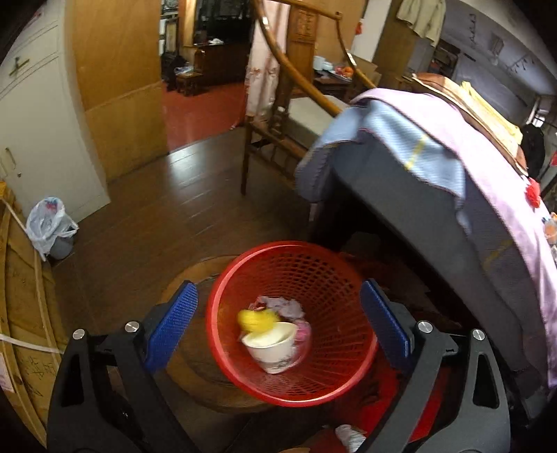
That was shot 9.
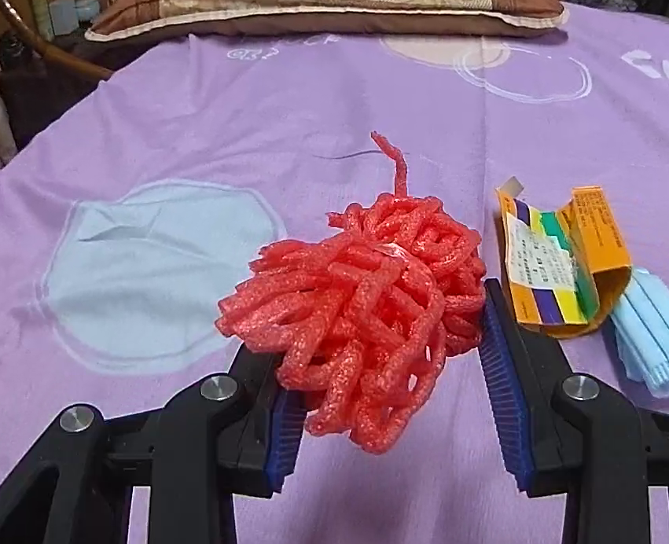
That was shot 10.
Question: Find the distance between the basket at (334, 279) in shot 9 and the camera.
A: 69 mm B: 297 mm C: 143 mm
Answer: B: 297 mm

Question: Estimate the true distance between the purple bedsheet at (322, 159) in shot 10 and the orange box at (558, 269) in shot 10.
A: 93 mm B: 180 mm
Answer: B: 180 mm

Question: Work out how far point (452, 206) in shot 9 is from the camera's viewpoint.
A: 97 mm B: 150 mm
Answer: B: 150 mm

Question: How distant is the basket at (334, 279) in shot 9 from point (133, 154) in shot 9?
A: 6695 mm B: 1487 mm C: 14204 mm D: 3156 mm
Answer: B: 1487 mm

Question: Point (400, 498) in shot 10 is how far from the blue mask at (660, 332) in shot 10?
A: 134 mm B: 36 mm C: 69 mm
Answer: A: 134 mm

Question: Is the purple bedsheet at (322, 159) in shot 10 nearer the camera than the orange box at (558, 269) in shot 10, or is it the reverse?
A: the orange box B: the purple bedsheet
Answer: A: the orange box

